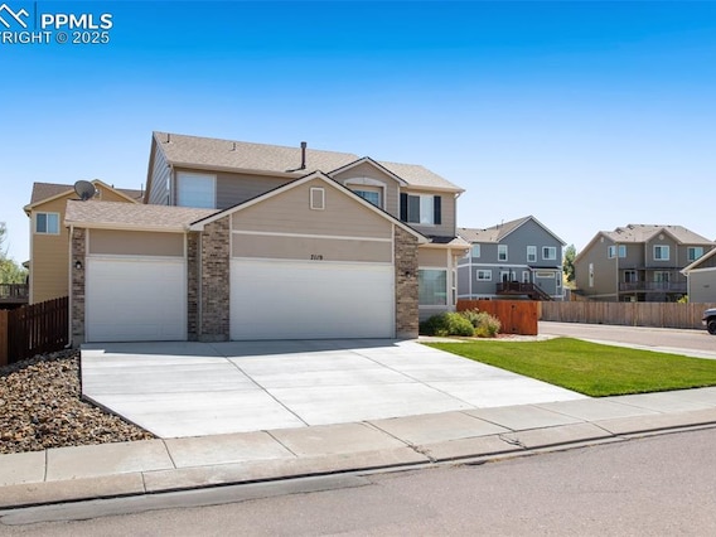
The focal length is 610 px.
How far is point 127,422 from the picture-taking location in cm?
964

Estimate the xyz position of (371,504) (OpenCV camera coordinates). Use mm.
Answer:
(138, 2453, 6371)

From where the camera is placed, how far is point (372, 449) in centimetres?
848

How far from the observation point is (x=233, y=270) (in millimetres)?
19375

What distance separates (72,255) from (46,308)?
74.6 inches

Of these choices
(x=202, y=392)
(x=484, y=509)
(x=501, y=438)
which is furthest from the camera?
(x=202, y=392)

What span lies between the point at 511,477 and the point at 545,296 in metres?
56.2

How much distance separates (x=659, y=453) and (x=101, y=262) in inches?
620

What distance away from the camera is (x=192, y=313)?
63.8 feet

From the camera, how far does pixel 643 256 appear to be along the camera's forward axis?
6347 centimetres

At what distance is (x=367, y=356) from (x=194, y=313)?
6.06m

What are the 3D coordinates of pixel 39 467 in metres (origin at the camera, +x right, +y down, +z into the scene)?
(-3.88, 2.42, 7.49)

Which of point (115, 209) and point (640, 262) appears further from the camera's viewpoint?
point (640, 262)

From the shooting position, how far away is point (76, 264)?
59.3 ft

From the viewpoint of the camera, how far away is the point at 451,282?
86.8ft

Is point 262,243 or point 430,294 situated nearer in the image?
point 262,243

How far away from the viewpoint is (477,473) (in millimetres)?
7567

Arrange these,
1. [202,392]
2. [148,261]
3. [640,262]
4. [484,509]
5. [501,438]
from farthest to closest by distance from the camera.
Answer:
[640,262] → [148,261] → [202,392] → [501,438] → [484,509]

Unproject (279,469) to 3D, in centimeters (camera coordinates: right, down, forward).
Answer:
(-97, 248, 759)

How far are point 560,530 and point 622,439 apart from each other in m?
4.40

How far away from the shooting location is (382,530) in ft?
18.4

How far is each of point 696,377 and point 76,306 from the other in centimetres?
1694
